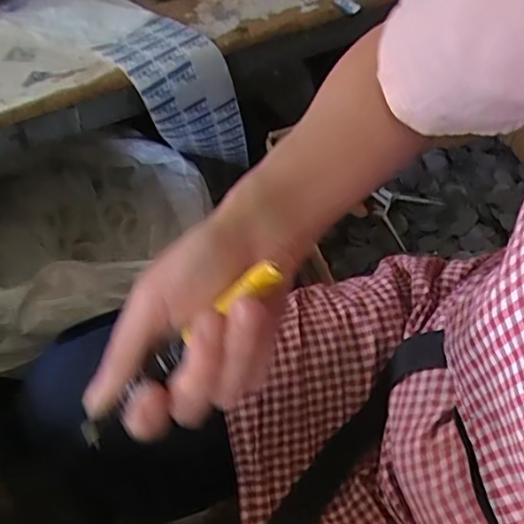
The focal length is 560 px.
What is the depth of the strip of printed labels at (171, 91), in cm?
71.3
